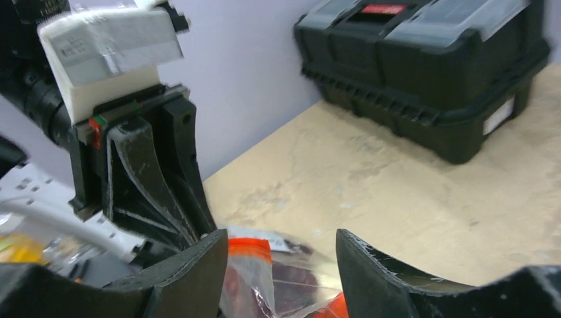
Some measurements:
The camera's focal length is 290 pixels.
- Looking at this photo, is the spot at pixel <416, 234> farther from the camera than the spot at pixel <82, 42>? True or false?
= True.
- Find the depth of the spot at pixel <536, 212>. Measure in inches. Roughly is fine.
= 15
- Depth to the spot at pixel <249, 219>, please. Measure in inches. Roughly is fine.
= 23
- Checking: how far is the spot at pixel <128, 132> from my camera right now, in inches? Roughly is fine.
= 6
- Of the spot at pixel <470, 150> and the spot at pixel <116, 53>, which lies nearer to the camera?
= spot at pixel <116, 53>
